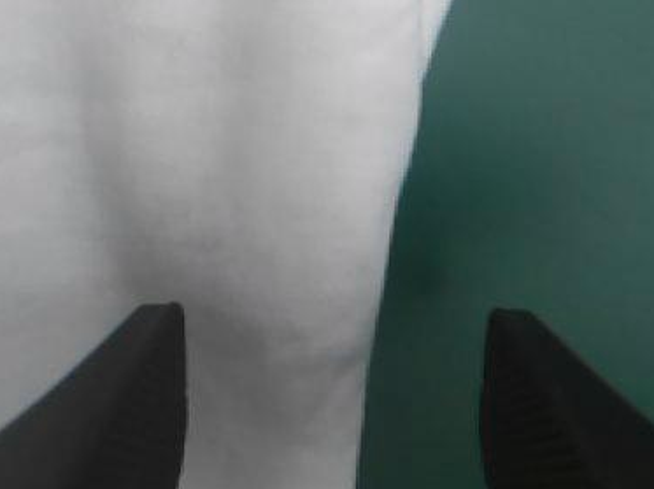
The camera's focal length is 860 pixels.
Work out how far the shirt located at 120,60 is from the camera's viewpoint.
~12.3 cm
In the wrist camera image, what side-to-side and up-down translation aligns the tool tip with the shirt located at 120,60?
Left by 3.1 cm / up by 4.1 cm
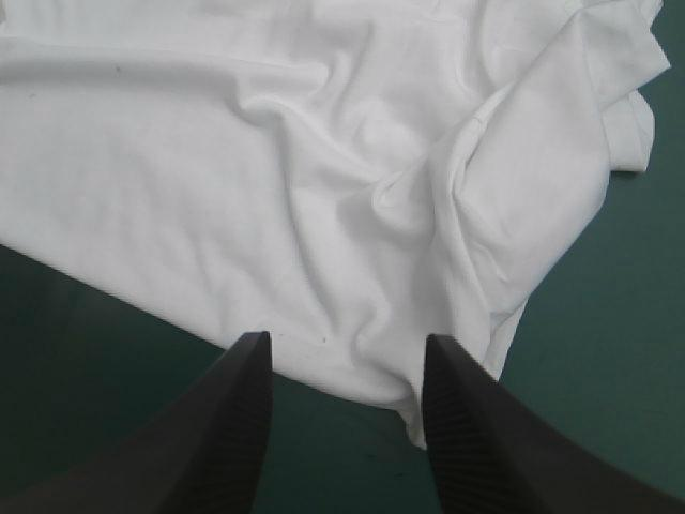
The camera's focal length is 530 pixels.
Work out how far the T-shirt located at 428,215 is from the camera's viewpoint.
~29.0 cm
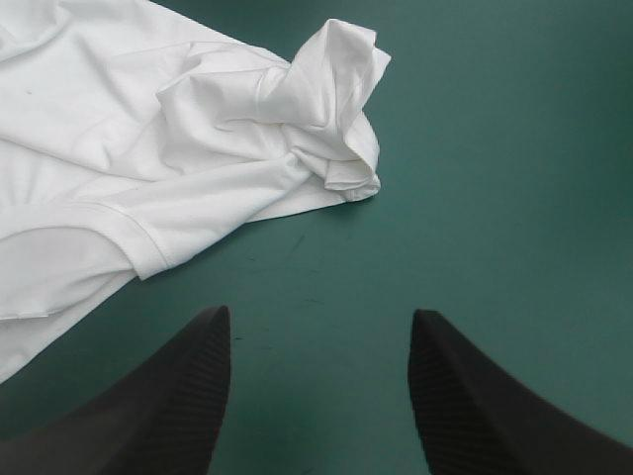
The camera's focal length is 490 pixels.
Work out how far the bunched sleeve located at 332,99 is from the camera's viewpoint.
~33.6 cm
